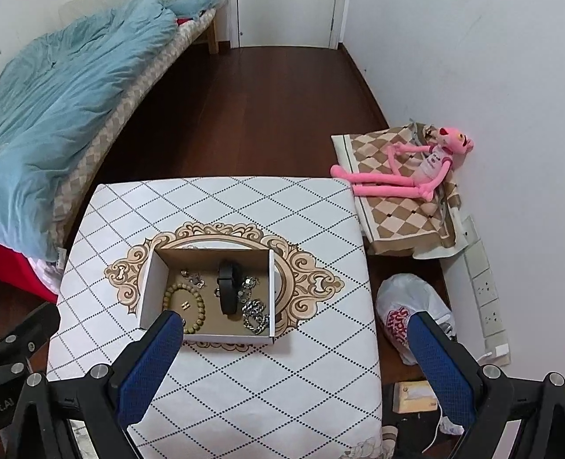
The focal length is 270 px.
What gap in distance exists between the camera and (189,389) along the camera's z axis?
32.5cm

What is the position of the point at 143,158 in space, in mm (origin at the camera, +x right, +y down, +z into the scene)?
(-703, -359, 1206)

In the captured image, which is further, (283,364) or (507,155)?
(507,155)

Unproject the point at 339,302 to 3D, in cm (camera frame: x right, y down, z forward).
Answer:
(8.7, 11.3, 40.2)

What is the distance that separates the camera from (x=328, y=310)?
0.40 meters

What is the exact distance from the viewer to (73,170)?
55.6cm

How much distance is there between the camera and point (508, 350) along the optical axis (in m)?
0.45

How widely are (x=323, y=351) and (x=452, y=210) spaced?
63.8cm

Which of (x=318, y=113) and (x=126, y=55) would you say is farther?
(x=318, y=113)

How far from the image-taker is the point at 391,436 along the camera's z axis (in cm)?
37.4

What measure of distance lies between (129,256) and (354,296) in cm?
39.8

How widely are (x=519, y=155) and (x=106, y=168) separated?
1.66 metres

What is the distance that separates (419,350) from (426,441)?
85.4 centimetres

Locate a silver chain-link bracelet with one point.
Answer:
[256,315]

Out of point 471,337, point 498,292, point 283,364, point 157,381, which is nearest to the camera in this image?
point 157,381

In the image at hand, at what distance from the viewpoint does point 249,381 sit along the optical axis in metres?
0.34

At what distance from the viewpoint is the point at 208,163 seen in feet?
3.91

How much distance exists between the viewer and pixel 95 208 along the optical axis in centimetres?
49.2
